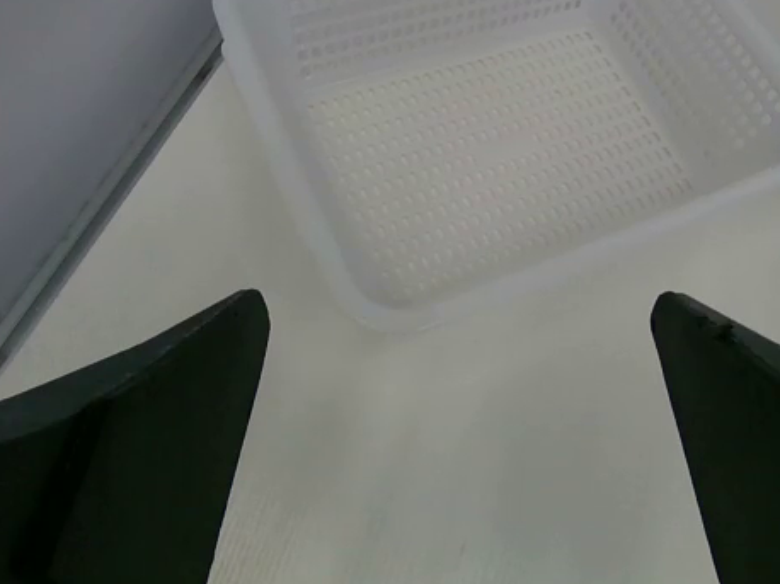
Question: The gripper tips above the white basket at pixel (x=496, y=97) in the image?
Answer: no

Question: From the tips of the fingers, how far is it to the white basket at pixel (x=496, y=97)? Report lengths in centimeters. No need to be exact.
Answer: approx 40 cm

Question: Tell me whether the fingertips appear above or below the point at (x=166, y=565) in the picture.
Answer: above

